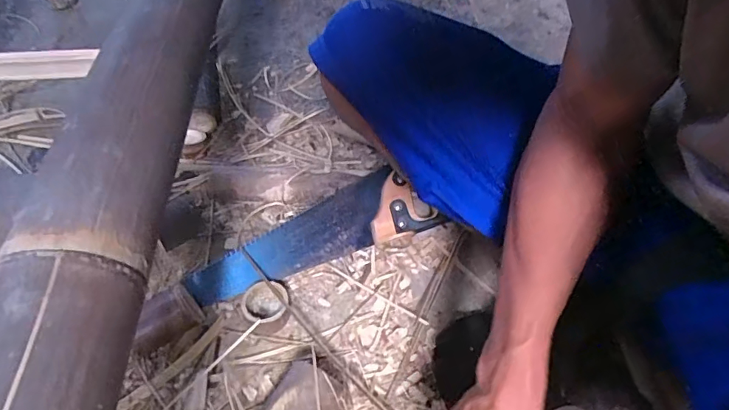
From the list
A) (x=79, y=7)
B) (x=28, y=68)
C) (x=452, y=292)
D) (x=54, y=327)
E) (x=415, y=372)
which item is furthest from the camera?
(x=79, y=7)

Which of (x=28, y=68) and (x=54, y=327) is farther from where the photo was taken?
(x=28, y=68)

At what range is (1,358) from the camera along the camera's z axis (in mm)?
232

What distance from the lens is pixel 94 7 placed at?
1165mm

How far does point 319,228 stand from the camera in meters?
0.707

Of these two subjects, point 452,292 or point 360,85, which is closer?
point 360,85

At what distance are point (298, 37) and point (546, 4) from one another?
0.552 meters

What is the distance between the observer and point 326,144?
2.769 feet

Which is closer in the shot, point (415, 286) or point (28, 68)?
point (28, 68)

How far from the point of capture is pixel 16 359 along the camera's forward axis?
0.232 meters

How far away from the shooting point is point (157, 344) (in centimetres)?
60.8

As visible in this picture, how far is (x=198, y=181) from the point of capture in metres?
0.781

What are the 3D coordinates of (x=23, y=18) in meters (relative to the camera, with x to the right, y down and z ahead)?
(-0.777, -0.426, 1.092)

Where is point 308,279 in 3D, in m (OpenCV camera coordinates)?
(-0.081, 0.106, 0.689)

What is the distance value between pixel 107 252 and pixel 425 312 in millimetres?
447

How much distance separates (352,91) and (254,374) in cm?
38.1

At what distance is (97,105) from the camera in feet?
1.109

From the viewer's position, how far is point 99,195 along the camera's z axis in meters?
0.297

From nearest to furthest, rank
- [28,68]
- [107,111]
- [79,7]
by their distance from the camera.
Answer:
[107,111], [28,68], [79,7]

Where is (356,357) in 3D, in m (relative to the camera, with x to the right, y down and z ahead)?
(-0.011, 0.196, 0.616)

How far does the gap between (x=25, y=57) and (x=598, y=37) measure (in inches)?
18.95

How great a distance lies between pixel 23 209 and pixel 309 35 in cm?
86.2

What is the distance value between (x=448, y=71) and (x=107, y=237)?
33.4 cm
